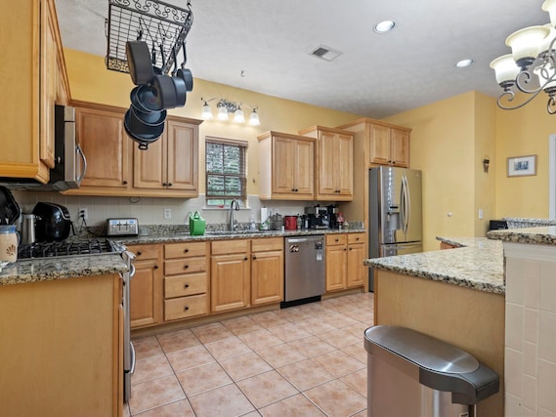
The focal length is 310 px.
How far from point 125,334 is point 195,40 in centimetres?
258

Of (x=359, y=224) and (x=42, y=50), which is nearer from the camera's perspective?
(x=42, y=50)

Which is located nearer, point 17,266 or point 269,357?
point 17,266

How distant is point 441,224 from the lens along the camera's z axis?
14.6ft

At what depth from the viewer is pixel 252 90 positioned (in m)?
4.08

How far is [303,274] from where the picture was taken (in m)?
3.70

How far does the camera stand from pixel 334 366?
2307mm

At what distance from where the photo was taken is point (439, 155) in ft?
14.6

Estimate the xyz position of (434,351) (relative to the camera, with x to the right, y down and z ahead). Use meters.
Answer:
(0.58, 0.53, 1.15)

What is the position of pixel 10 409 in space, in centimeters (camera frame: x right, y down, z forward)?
(-113, 85, 126)

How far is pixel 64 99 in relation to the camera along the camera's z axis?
2.28m

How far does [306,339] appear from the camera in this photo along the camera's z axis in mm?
2790

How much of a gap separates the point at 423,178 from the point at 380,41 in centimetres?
240

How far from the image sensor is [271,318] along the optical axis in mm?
3309

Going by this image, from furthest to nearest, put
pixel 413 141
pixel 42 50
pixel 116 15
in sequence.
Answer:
pixel 413 141
pixel 116 15
pixel 42 50

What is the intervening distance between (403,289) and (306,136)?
3193mm

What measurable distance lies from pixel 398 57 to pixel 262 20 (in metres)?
1.53

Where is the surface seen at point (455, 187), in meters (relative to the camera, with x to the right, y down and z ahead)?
(2.46, -0.30, 4.29)

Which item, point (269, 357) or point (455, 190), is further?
point (455, 190)

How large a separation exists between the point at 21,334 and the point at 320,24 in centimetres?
294

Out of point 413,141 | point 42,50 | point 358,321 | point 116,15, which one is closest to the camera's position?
point 42,50

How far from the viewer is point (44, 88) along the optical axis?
1.41m

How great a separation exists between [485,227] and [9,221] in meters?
5.12
